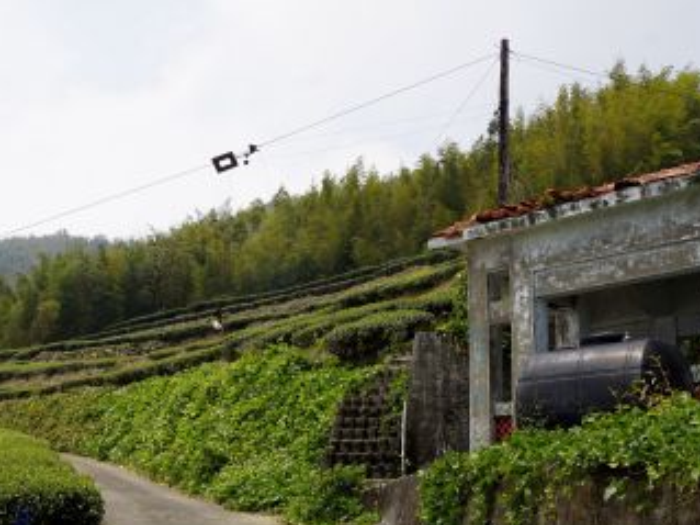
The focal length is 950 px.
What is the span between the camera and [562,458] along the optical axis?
8.18m

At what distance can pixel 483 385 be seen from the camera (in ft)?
41.0

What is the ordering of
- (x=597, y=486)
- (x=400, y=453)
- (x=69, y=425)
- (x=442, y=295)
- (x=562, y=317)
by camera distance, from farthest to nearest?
(x=69, y=425), (x=442, y=295), (x=400, y=453), (x=562, y=317), (x=597, y=486)

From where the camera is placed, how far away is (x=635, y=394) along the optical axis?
9903 mm

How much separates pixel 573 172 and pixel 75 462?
19.3m

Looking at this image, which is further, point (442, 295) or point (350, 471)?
point (442, 295)

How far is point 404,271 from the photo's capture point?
3918 centimetres

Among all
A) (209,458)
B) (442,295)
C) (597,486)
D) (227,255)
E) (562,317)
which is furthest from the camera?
(227,255)

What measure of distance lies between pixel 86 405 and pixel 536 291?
27.4m

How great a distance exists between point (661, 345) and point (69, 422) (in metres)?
29.2

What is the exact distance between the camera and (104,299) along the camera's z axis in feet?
197

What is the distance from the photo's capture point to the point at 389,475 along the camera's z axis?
17.0m

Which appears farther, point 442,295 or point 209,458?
point 442,295

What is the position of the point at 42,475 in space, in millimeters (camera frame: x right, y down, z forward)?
(-4372, 3029, 13184)

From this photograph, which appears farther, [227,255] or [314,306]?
[227,255]

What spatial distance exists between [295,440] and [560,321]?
25.8 feet

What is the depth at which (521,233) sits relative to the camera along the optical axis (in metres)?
12.1

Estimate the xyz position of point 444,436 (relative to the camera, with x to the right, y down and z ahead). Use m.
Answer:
(1.70, 3.14, 17.13)

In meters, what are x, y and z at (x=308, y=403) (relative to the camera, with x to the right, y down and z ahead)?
(-0.94, 3.15, 21.11)

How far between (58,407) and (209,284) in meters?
20.0

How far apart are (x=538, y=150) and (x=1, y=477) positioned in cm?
2556

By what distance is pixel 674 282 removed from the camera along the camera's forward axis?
13.6 m

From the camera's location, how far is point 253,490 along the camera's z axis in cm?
1817
